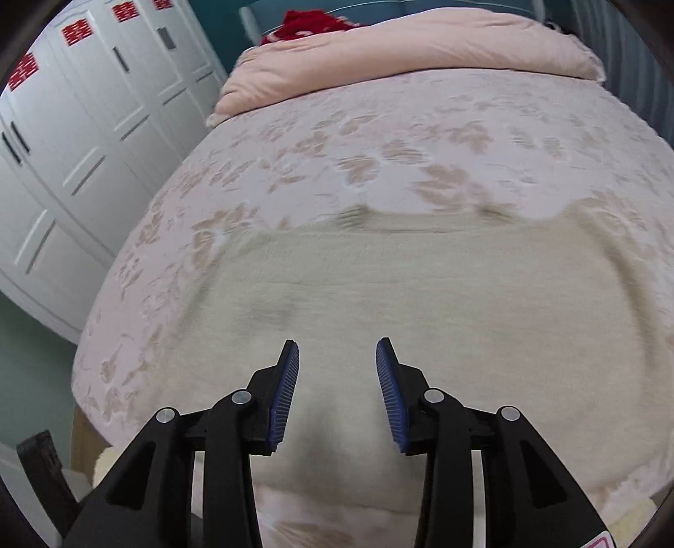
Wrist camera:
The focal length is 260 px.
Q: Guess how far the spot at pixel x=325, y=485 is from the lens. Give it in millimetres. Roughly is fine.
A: 161 mm
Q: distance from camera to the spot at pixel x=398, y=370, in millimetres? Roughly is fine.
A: 96 mm
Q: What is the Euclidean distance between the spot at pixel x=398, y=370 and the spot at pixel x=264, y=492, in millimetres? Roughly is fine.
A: 186 mm
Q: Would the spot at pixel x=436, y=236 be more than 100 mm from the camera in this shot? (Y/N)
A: Y
